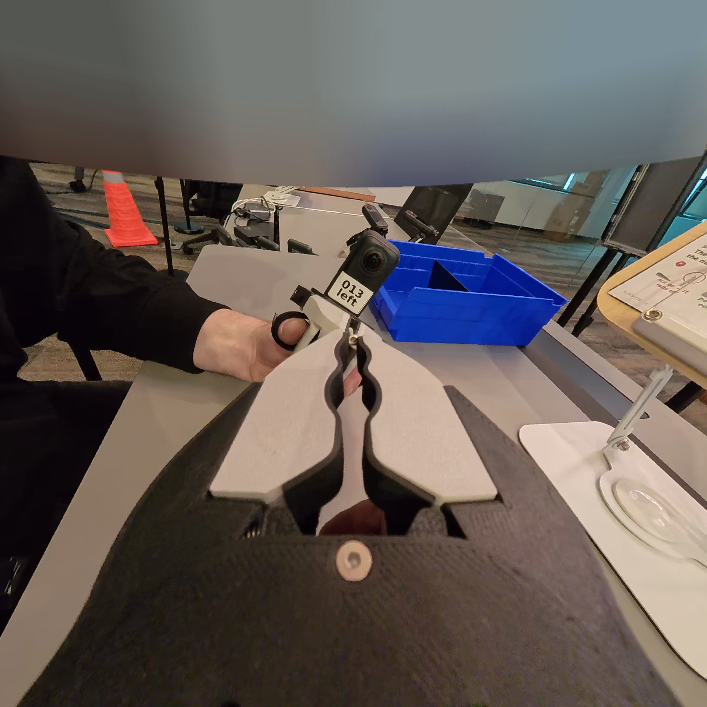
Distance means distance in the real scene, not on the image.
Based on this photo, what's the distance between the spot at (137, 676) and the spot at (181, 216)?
3602 mm.

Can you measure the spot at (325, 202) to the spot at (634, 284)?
1527 mm.

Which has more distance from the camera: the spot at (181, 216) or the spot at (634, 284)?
The spot at (181, 216).

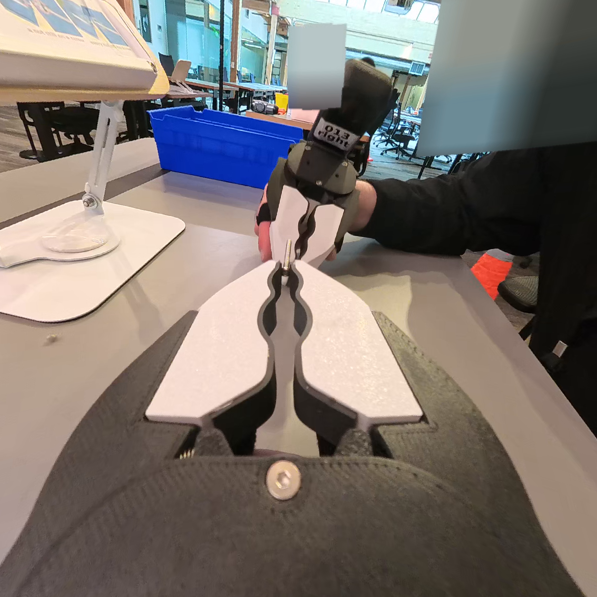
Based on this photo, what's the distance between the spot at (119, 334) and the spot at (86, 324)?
30 mm.

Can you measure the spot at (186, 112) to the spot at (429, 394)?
784 mm.

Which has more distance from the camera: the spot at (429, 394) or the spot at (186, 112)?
The spot at (186, 112).

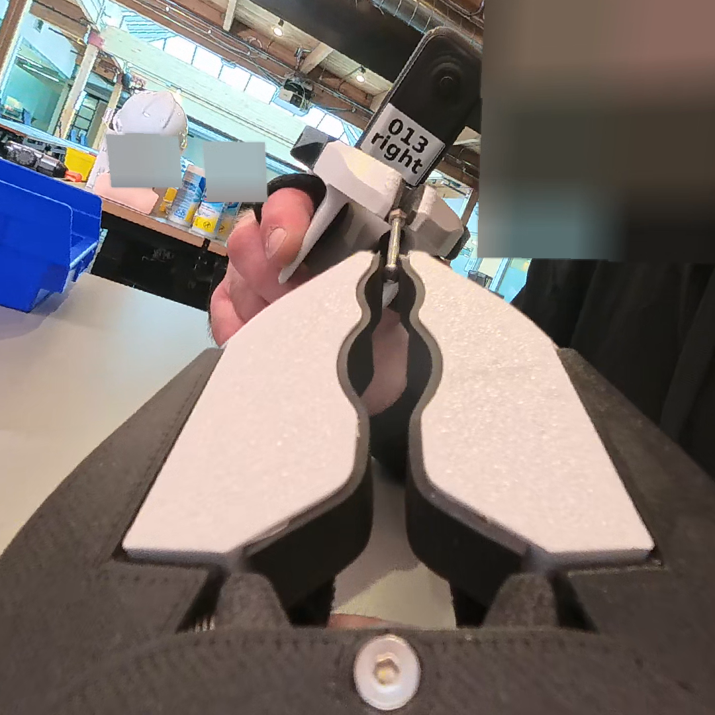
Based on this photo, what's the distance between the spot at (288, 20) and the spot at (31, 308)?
4411 mm.

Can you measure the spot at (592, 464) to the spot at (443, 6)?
4715 mm.

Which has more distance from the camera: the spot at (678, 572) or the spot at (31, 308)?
The spot at (31, 308).

